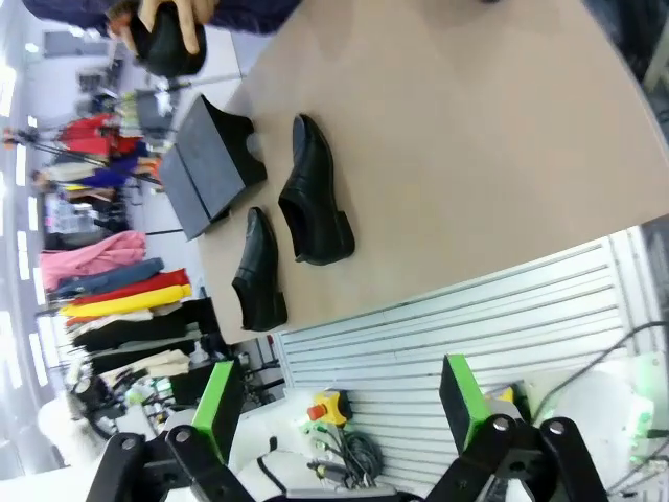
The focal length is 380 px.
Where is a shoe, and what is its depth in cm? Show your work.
Location: (321, 232)
Endpoints: (279, 198), (333, 184)
Size in pixels = √((333 - 279)² + (198 - 184)²) = 56 px
Physical size ≈ 9.2 cm
Distance = focal length · physical size / size in pixels = 380 · 9.2 / 56 = 62.4 cm
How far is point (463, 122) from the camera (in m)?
0.441
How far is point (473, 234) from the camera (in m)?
0.464
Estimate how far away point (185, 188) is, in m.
0.975
